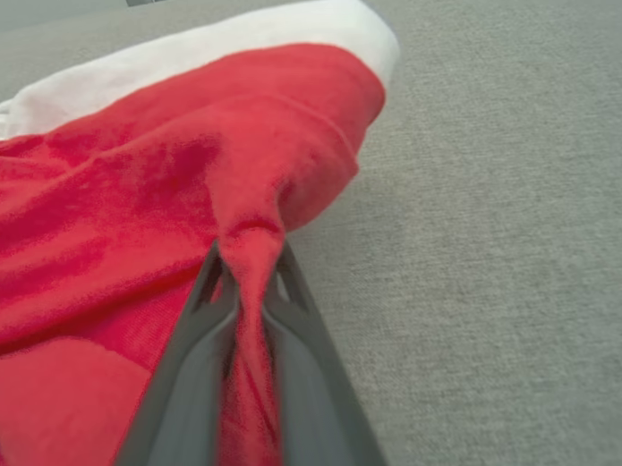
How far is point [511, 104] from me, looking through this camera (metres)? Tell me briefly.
Point [511, 104] sits 0.210 metres from the camera.
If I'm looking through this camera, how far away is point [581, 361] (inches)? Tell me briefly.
From the lens, point [581, 361] is about 5.5 inches away.
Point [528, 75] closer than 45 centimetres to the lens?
Yep
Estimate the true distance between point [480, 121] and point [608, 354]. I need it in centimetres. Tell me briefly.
Point [608, 354] lies at a distance from point [480, 121] of about 10.5 centimetres.
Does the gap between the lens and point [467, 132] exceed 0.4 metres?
Nope
